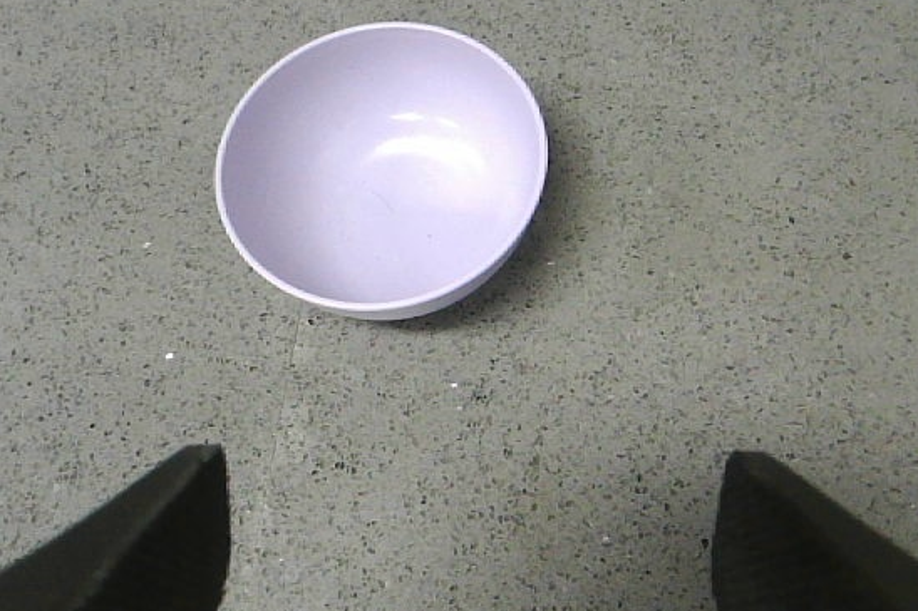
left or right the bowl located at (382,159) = Left.
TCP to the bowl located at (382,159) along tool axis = 0.28 metres.
